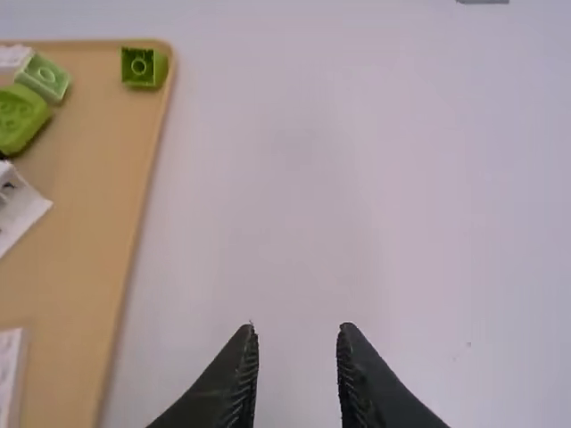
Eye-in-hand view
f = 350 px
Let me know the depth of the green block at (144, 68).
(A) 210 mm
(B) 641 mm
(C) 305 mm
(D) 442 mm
(C)
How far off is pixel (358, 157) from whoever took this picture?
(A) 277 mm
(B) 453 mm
(A)
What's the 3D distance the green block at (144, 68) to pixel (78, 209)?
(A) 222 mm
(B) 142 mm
(B)
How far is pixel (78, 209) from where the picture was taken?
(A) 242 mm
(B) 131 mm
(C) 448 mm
(A)
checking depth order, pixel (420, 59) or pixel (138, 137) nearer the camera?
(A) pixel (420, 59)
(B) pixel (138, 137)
(B)
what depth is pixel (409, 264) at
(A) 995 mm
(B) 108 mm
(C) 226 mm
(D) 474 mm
(C)
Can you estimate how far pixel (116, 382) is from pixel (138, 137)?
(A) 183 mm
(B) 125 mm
(A)
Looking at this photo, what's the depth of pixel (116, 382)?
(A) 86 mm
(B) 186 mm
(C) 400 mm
(B)
